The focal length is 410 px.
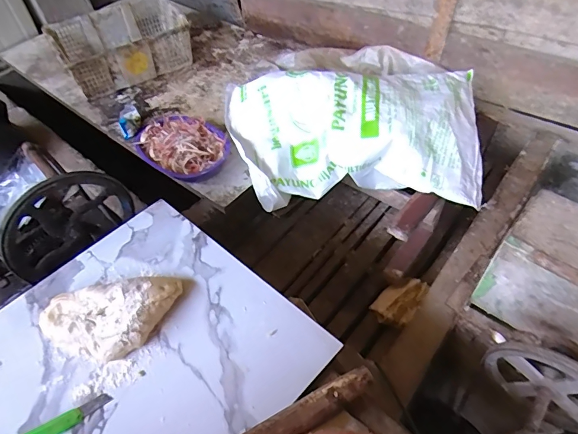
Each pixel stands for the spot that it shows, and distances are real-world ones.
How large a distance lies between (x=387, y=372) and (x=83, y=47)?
1.662m

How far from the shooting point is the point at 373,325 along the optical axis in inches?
41.77

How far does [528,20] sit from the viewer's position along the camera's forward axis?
1.164 m

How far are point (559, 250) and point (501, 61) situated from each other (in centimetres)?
84.5

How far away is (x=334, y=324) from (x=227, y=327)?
1.513 feet

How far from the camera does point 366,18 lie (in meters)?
1.455

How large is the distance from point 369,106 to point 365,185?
0.210 m

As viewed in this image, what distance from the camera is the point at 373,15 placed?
143.4 centimetres

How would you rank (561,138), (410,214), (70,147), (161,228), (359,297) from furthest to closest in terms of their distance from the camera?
(70,147) > (561,138) > (359,297) > (410,214) > (161,228)

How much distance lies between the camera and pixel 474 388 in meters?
0.888

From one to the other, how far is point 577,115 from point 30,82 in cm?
190.3

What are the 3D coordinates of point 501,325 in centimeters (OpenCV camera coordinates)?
(42.0, 21.3, 81.6)

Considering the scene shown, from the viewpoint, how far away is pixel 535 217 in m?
0.687

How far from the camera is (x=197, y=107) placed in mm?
1416

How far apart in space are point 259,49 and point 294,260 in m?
0.957

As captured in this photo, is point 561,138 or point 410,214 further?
point 561,138

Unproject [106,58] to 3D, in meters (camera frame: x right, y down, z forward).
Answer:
(-0.609, -0.526, 1.379)

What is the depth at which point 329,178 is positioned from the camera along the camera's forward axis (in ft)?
3.495

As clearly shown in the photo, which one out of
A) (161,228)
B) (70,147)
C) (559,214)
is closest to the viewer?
(559,214)

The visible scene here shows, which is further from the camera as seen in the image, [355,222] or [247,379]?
[355,222]

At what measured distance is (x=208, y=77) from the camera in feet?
5.019

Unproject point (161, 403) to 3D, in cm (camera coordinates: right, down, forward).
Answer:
(-17.8, 26.1, 57.9)

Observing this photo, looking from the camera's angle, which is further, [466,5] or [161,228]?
[466,5]
